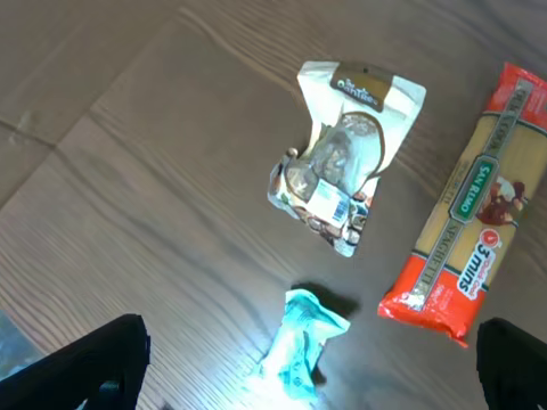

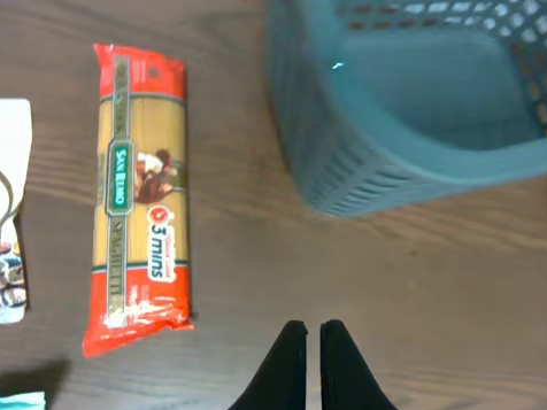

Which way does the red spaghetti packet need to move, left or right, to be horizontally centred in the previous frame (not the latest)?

left

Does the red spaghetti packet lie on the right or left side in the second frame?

left

